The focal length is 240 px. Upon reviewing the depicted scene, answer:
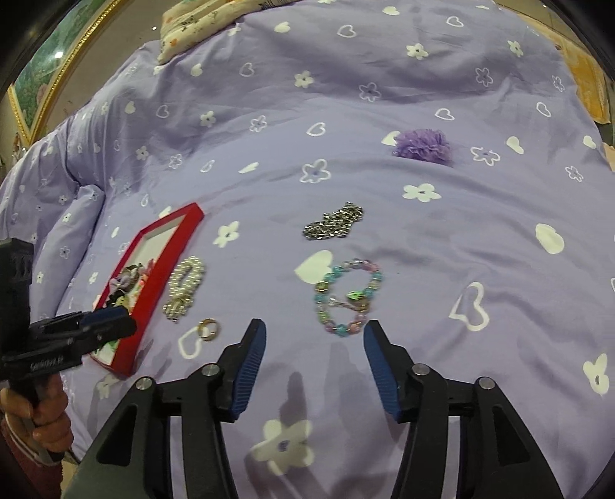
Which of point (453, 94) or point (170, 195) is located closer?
point (453, 94)

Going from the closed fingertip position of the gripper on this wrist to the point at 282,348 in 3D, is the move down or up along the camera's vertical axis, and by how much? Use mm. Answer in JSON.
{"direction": "down", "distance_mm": 28}

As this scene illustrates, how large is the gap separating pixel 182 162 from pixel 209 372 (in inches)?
23.42

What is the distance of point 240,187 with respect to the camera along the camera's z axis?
356 mm

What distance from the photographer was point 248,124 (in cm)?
44.9

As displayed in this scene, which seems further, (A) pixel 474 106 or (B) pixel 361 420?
(A) pixel 474 106

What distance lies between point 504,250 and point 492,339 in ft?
0.292

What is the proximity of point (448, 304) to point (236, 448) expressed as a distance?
180mm

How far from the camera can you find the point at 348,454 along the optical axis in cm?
10.2

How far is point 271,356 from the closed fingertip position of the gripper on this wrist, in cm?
6.2

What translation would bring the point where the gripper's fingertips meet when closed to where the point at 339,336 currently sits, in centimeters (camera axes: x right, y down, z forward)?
(1.9, 1.7, 3.7)

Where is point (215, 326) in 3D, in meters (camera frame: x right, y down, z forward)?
(-0.093, 0.060, 0.208)

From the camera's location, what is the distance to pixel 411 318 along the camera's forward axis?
154 millimetres

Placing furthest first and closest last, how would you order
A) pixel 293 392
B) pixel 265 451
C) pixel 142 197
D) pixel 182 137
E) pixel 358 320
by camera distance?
pixel 142 197 > pixel 182 137 > pixel 358 320 > pixel 293 392 > pixel 265 451

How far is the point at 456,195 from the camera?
209mm

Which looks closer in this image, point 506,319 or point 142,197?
point 506,319

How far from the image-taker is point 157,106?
415 mm

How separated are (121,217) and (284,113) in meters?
0.560

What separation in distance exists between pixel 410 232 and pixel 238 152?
0.386 metres

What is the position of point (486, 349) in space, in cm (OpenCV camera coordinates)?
(11.0, 5.4, 11.3)

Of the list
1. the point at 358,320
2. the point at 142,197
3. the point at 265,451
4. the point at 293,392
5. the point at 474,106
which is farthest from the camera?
the point at 142,197

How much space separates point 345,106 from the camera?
0.383m

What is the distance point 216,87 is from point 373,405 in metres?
0.648

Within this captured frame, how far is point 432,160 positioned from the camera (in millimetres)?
242

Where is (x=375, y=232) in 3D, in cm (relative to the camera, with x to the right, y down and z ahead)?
(5.9, -3.0, 21.7)

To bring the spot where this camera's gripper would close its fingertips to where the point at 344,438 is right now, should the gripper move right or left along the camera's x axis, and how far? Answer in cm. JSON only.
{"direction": "right", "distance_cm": 1.8}

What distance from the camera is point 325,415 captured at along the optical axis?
125mm
